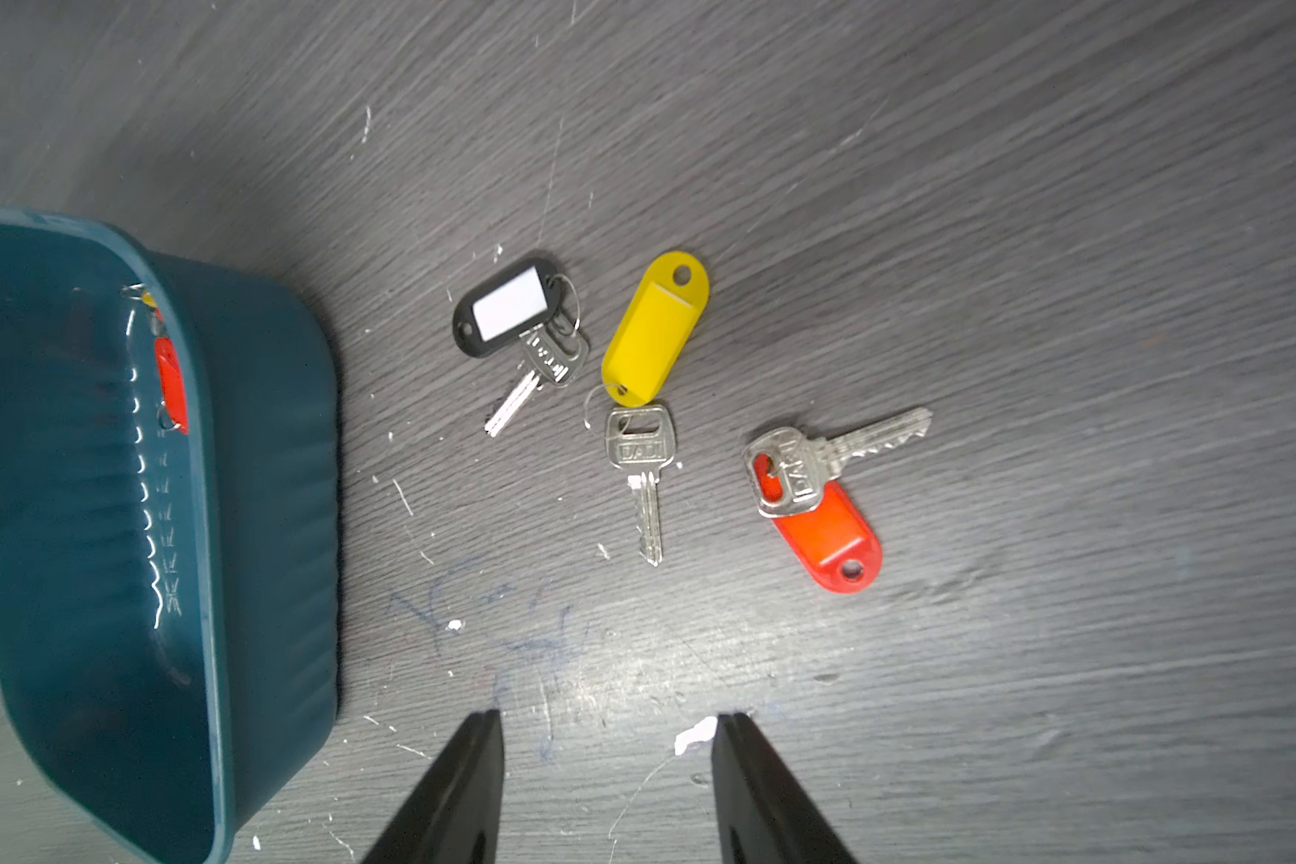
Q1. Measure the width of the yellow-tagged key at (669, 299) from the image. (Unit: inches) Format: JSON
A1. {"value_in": 0.9}

